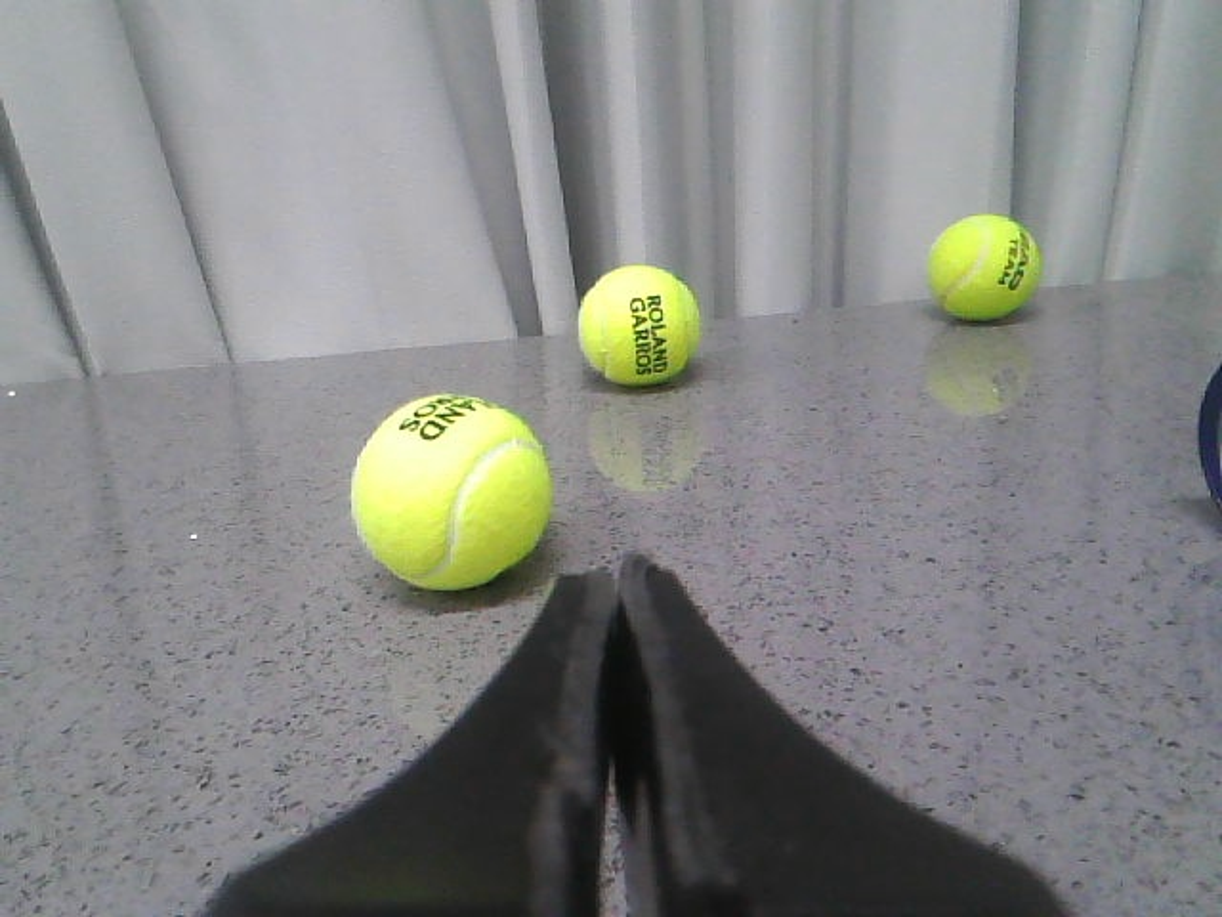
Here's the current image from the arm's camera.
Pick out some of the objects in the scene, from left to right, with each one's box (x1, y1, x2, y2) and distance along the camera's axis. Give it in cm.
- yellow tennis ball: [351, 394, 552, 590], 30.2 cm
- yellow tennis ball: [579, 266, 701, 386], 49.7 cm
- yellow tennis ball: [928, 214, 1041, 321], 56.3 cm

